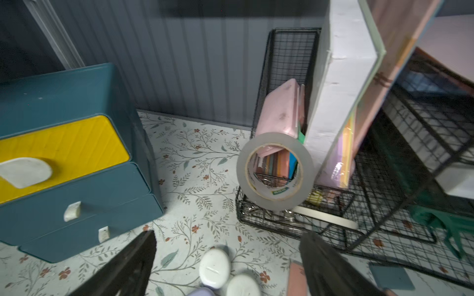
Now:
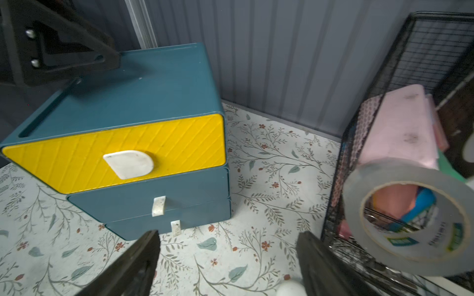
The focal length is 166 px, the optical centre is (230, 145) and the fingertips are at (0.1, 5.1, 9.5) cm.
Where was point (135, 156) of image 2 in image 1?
[27, 162]
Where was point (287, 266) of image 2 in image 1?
[213, 240]
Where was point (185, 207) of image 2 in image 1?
[107, 210]
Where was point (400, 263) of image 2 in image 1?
[274, 205]
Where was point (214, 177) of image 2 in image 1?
[125, 174]
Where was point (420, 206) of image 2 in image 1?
[293, 165]
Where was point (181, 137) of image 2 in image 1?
[73, 140]
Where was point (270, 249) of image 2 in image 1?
[199, 230]
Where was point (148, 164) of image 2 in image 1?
[45, 169]
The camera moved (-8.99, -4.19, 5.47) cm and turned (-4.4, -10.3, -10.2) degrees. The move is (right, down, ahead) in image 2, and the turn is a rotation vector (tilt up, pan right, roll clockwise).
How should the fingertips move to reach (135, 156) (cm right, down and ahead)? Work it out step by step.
In image 1: (27, 162)
Lens distortion: small
With the camera's turn undone = (27, 162) rotated by (4.4, 10.3, 10.2) degrees = (89, 120)
Parallax in x = 89 − 135 = -46 px
Pixels from centre = 89 − 230 = -141 px
Depth = (focal length × move right − pixels from centre × move ahead) / parallax = (166 × (-8.99) − (-141) × 5.47) / (-46) = (-1492.34 − (-771.27)) / (-46) = -721.07 / (-46) = 15.7 cm
Right of the camera = (x − centre x) × depth / focal length = (135 − 230) × 15.7 / 166 = -9.0 cm
Down from the camera = (y − centre y) × depth / focal length = (156 − 145) × 15.7 / 166 = 1.0 cm
From the fingertips = (right, down, depth) − fingertips = (-9.0, 1.0, 15.7) − (0.1, 5.1, 9.5) = (-9.1, -4.1, 6.2) cm
Between the fingers? no
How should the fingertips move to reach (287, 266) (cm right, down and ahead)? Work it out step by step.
In image 1: (213, 240)
Lens distortion: small
With the camera's turn undone = (213, 240) rotated by (4.4, 10.3, 10.2) degrees = (228, 221)
Parallax in x = 228 − 287 = -59 px
Pixels from centre = 228 − 230 = -2 px
Depth = (focal length × move right − pixels from centre × move ahead) / parallax = (166 × (-8.99) − (-2) × 5.47) / (-59) = (-1492.34 − (-10.94)) / (-59) = -1481.4 / (-59) = 25.1 cm
Right of the camera ≈ 8.8 cm
Down from the camera ≈ 17.2 cm
From the fingertips = (right, down, depth) − fingertips = (8.8, 17.2, 25.1) − (0.1, 5.1, 9.5) = (8.7, 12.1, 15.6) cm
Between the fingers? no
